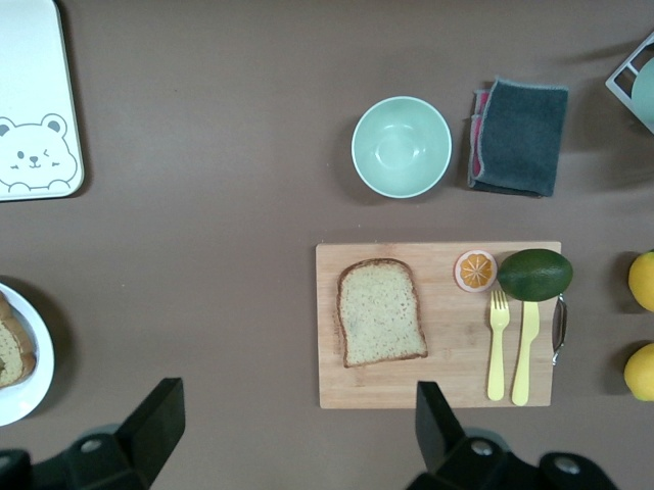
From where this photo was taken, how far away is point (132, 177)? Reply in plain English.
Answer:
54.2 cm, roughly.
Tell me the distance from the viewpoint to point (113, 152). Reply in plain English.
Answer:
I'd say 53.9 cm.
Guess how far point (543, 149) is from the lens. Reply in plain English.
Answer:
It's roughly 50.4 cm from the lens.
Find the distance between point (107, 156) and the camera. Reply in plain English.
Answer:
Looks like 54.0 cm.
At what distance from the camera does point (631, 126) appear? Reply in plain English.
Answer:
Maybe 51.4 cm.
